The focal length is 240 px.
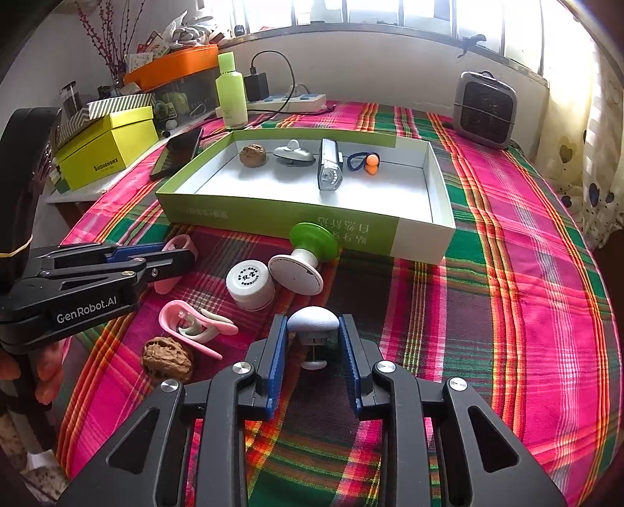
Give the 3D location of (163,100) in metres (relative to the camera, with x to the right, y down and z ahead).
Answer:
(-0.394, -0.434, 0.448)

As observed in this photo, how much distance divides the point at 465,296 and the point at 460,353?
4.2 centimetres

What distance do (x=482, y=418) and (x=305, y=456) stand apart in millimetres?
81

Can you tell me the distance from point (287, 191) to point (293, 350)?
0.148 m

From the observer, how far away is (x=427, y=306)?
13.4 cm

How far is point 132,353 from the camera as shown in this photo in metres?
0.123

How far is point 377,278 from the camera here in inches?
5.93

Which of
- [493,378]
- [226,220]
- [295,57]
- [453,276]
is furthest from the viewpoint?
[295,57]

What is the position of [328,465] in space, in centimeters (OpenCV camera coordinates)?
(0.9, 9.6, 8.3)

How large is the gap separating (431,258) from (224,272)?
0.144 m

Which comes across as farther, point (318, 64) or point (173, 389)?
point (318, 64)

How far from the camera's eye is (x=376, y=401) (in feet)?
0.214

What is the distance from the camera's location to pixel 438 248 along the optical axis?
140mm

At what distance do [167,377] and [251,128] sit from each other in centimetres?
40.4

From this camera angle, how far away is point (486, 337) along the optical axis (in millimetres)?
114

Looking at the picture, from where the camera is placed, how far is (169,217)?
0.198 meters

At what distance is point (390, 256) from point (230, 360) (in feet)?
0.400

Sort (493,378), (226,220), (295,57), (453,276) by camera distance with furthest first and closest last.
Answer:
(295,57)
(226,220)
(453,276)
(493,378)

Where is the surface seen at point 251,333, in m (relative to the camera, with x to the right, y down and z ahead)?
(-0.034, 0.041, 0.132)

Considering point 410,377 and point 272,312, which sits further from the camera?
point 272,312

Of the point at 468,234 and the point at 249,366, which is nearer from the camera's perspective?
the point at 249,366

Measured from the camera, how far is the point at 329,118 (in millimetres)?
371

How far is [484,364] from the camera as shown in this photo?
0.104m
